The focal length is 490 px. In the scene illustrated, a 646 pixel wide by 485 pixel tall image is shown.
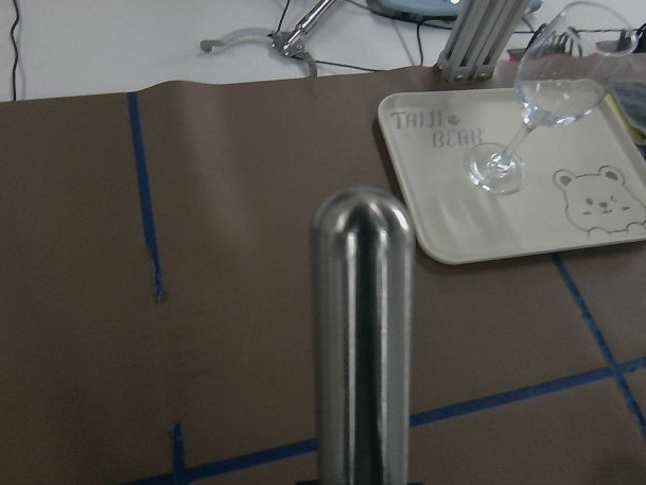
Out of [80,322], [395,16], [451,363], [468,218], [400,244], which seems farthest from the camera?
[395,16]

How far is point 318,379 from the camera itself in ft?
0.328

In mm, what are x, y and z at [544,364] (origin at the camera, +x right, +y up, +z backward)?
(211, -116, -468)

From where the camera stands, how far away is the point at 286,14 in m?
0.813

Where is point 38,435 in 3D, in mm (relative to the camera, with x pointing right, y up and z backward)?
(-220, -149, -380)

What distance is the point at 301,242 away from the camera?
0.493m

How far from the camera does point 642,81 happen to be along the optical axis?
69.9 cm

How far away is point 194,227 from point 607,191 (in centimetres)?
47.4

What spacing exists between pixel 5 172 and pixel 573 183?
24.20 inches

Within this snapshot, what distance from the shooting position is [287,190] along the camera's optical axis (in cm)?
52.2

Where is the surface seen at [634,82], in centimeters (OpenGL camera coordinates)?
(43.9, 22.6, -69.0)

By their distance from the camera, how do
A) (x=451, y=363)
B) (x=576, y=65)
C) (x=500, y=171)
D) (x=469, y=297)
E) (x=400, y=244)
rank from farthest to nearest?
(x=500, y=171) → (x=469, y=297) → (x=451, y=363) → (x=576, y=65) → (x=400, y=244)

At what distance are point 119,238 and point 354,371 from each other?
0.427 m

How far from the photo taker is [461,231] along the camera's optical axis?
1.723ft

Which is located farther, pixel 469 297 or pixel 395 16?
pixel 395 16

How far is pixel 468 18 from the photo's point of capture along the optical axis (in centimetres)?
52.9

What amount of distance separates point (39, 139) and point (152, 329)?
244 mm

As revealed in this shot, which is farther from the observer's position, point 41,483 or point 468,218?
point 468,218

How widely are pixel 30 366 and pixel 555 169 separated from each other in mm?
581

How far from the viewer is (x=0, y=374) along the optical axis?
39.7cm

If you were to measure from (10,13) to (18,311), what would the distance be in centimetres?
55.4

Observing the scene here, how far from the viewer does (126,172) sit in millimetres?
505

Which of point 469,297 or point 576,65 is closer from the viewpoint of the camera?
point 576,65
